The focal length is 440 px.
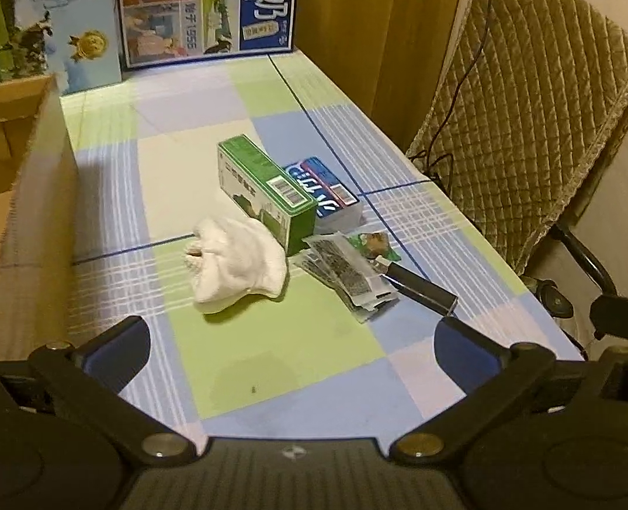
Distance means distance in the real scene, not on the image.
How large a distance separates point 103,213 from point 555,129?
29.35 inches

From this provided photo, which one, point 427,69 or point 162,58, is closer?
point 162,58

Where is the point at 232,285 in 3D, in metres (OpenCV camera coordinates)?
(-0.061, 0.023, 0.322)

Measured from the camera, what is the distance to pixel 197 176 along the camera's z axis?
0.448 meters

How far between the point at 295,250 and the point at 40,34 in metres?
0.456

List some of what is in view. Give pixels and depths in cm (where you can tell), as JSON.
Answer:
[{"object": "white cloth", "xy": [240, 265], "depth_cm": 32.8}, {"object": "carton", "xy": [36, 195], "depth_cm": 26.4}, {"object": "blue pack", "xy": [325, 192]}, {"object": "green box", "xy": [267, 189], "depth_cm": 36.5}, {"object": "black lighter", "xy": [422, 291], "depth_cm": 36.6}, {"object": "table", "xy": [246, 107], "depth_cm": 54.6}]

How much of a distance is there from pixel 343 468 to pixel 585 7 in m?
0.828

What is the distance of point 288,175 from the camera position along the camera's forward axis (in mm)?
380

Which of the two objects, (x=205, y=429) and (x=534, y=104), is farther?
(x=534, y=104)

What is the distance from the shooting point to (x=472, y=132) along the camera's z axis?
0.882m

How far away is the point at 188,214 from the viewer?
41.2 cm

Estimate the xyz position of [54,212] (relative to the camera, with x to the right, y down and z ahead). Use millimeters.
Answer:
(-209, -31, 307)

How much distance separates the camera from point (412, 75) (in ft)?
3.219

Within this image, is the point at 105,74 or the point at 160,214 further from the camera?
the point at 105,74

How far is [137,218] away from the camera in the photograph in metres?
0.399

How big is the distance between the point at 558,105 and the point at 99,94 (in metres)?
0.775

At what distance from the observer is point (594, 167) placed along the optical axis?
2.301 ft

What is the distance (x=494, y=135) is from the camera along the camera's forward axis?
2.735 ft
